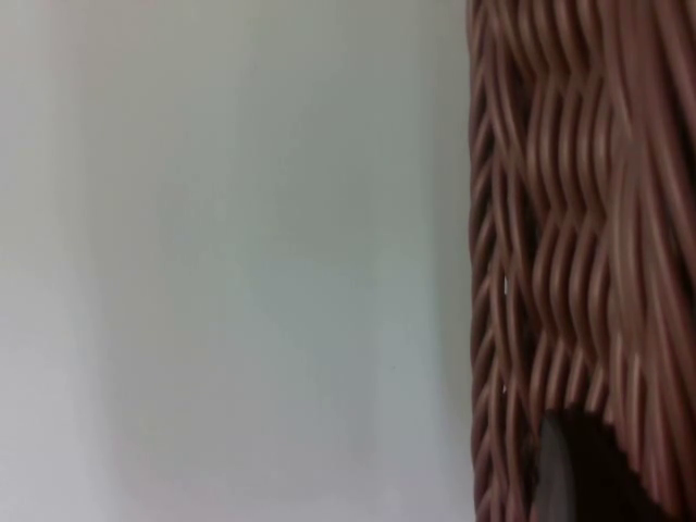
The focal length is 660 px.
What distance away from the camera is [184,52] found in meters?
0.227

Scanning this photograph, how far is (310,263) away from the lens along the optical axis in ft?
0.837

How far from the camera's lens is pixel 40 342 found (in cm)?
22.0

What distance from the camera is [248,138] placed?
0.239 meters

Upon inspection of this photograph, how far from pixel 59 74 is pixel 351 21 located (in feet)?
0.342

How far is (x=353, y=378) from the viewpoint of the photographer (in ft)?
0.883

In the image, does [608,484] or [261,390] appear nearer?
[608,484]

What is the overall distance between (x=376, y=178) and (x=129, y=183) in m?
0.092

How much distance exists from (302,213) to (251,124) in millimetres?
37

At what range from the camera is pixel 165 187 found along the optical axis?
0.755ft

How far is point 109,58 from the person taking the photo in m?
0.218

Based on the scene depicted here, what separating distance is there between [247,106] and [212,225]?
0.044 m

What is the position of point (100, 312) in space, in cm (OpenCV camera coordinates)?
(-8.5, 1.3, 22.7)

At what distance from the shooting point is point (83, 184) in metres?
0.219

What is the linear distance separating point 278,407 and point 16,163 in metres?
0.124

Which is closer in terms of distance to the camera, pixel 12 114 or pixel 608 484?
pixel 608 484

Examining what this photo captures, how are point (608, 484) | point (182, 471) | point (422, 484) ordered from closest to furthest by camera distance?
point (608, 484) < point (182, 471) < point (422, 484)

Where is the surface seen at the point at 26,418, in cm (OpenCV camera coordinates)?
(-10.7, 4.8, 22.1)

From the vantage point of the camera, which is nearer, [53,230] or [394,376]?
[53,230]

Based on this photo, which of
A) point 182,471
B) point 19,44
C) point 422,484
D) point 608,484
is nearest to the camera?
point 608,484

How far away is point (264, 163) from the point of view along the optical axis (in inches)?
9.57

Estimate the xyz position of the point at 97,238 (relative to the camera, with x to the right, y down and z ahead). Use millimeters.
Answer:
(-85, -11, 223)
